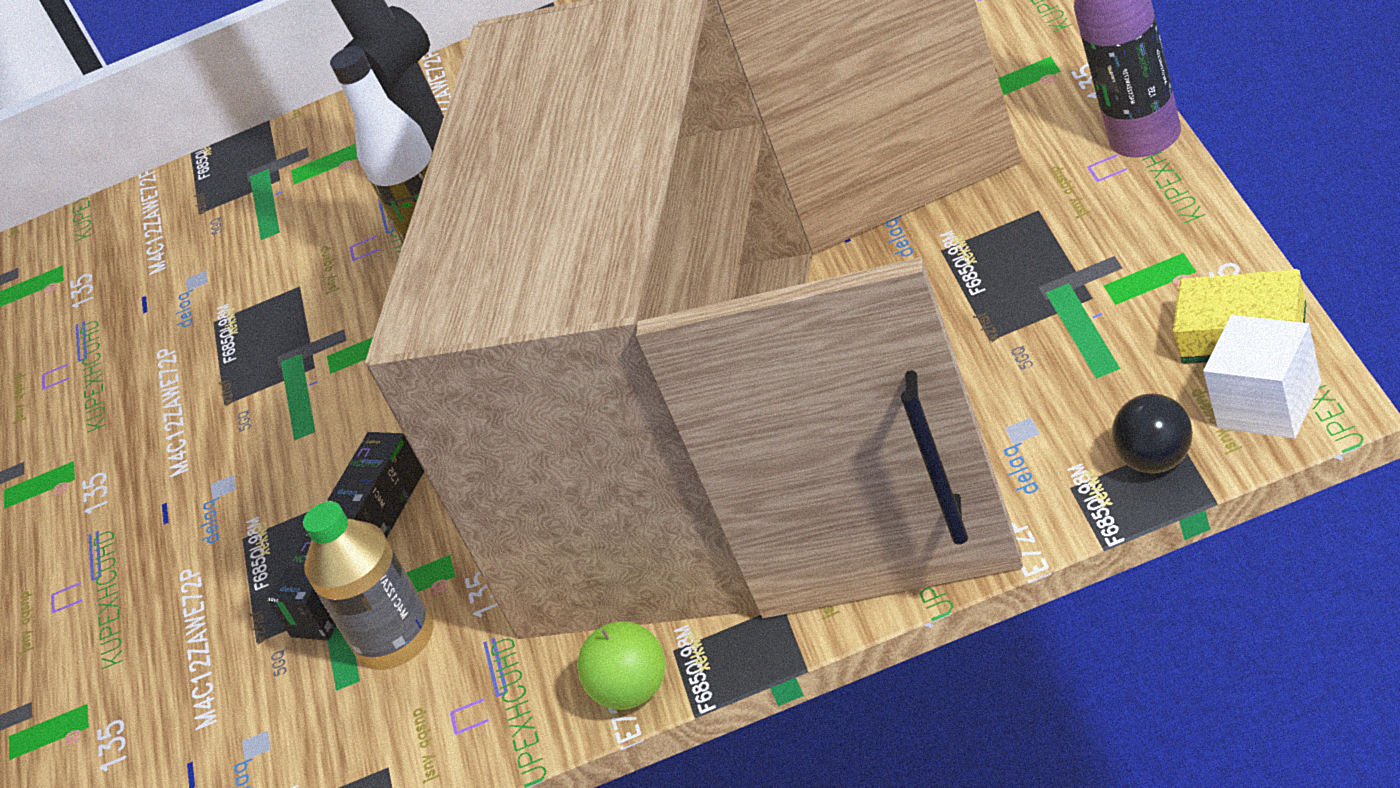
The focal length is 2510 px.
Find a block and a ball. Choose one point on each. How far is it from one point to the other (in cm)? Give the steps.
Block: pixel (1262, 376), depth ≈ 174.4 cm
Ball: pixel (1152, 433), depth ≈ 175.1 cm
Offset in the image plane ≈ 8.5 cm
Depth offset = 175.1 − 174.4 = 0.7 cm
Total distance = √(offset in the image plane² + depth offset²) = √(8.5² + 0.7²) = 8.5 cm
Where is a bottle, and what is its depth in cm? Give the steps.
Position in the image: (365, 589)
Edges: (324, 605), (399, 561)
Apparent size = √((399 − 324)² + (605 − 561)²) = 87 px
Physical size ≈ 6.4 cm
Depth = focal length × physical size / apparent size = 2510 × 6.4 / 87 = 184.6 cm
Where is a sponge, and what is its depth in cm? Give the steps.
Position in the image: (1227, 299)
Edges: (1174, 322), (1305, 311)
Apparent size = √((1305 − 1174)² + (322 − 311)²) = 131 px
Physical size ≈ 9.4 cm
Depth = focal length × physical size / apparent size = 2510 × 9.4 / 131 = 180.1 cm
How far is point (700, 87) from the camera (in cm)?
197.6
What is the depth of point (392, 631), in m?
1.870
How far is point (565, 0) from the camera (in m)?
2.509
